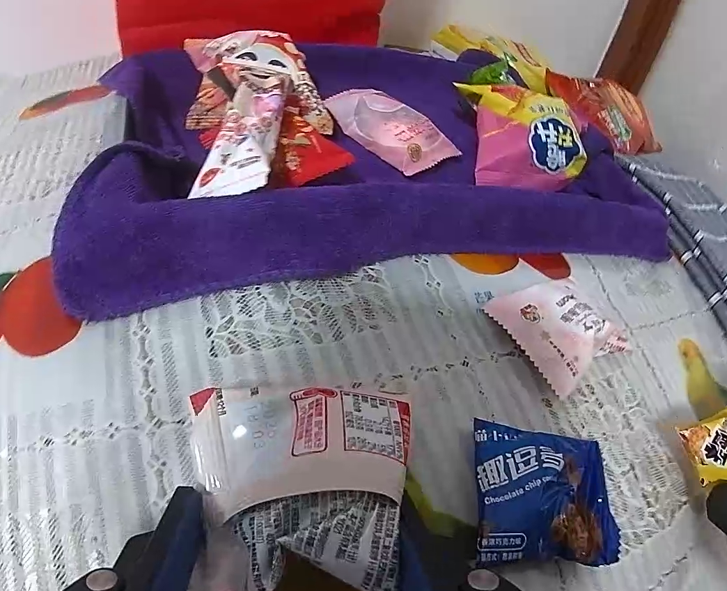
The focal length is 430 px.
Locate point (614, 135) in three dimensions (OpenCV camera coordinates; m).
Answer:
(0.273, -0.185, 0.383)

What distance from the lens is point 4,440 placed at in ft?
0.330

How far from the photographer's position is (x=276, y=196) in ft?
0.491

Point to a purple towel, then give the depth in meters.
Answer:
[333,239], 0.167 meters

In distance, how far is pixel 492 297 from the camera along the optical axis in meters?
0.195

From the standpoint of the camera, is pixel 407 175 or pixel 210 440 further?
pixel 407 175

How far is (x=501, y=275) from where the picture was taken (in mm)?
206

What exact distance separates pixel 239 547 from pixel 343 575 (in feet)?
0.092

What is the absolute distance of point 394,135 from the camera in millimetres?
240

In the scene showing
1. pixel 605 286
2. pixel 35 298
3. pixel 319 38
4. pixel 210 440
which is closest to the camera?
pixel 210 440

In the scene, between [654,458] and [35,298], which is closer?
[35,298]

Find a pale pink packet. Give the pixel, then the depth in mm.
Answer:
(556,329), 174 mm

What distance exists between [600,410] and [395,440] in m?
0.119

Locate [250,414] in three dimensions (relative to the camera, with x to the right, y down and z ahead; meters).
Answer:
(-0.031, 0.032, 0.110)

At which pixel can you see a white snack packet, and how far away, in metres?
(305,462), 0.099 metres

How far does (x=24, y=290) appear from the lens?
0.460ft

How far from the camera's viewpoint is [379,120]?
0.246 m

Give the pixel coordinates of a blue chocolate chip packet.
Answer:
(541, 497)

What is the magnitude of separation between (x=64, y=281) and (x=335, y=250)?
106 millimetres

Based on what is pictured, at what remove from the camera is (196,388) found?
133 mm

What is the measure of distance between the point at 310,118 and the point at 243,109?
0.065 meters
